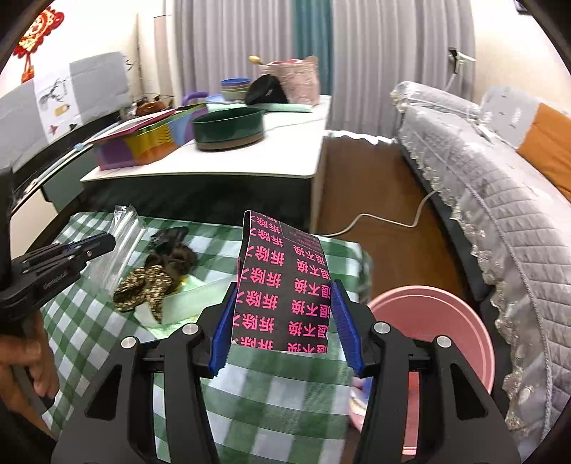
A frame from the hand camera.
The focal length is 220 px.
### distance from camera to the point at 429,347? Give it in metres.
0.062

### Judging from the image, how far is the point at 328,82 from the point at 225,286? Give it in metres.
1.893

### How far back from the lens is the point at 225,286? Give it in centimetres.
26.2

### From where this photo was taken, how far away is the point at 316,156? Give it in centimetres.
31.7

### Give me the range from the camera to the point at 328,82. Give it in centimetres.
151.3

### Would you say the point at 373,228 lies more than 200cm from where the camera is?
no

